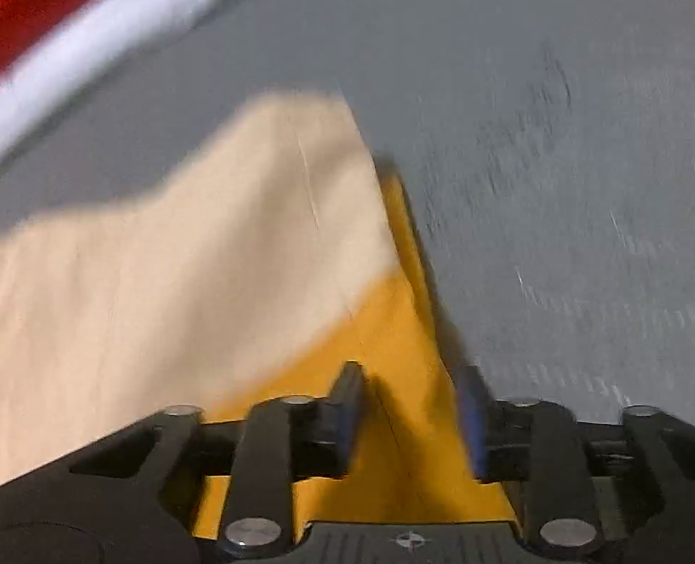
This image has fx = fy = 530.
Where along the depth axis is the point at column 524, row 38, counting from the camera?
Looks like 312 millimeters.
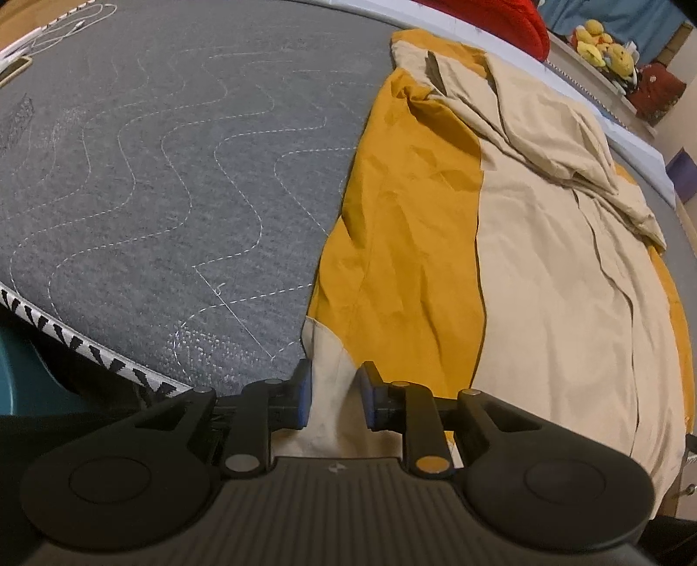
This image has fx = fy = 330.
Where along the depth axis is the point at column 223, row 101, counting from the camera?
Looks like 254 millimeters.
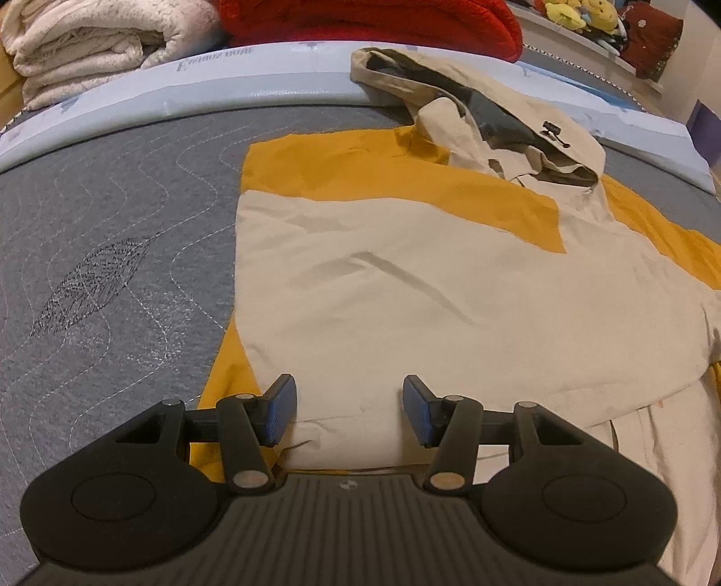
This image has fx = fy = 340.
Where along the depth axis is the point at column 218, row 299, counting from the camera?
Looks like 226 millimeters.
